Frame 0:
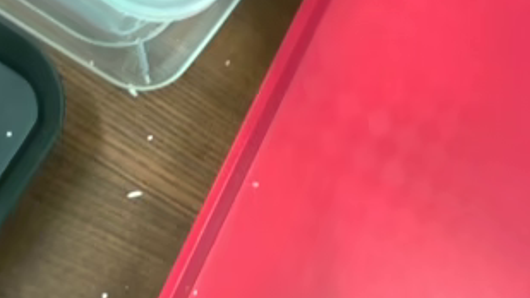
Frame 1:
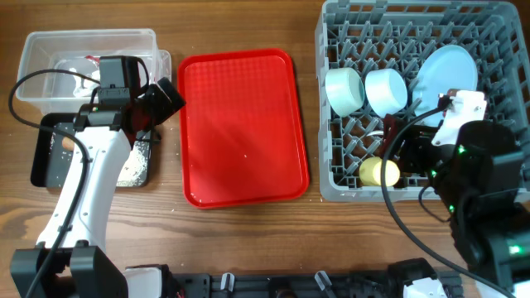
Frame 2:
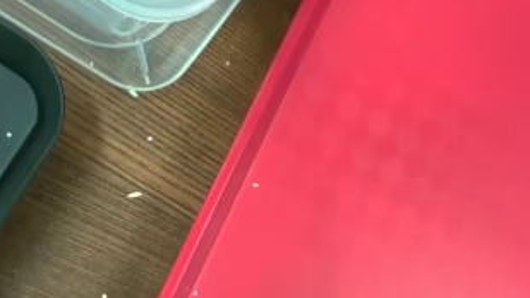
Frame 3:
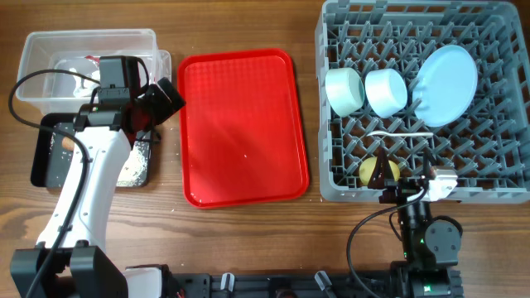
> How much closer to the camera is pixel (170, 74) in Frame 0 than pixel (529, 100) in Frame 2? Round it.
6 cm
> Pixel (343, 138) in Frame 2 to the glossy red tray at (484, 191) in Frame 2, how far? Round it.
8 cm
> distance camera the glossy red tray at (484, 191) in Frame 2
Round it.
28 cm
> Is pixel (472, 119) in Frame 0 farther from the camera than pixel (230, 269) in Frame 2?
yes
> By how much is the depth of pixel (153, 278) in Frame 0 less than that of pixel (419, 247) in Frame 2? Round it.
4 cm
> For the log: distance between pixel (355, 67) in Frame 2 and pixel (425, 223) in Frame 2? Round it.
8 cm
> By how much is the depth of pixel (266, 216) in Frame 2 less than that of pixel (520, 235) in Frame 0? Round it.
5 cm
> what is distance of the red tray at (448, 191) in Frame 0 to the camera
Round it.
28 cm
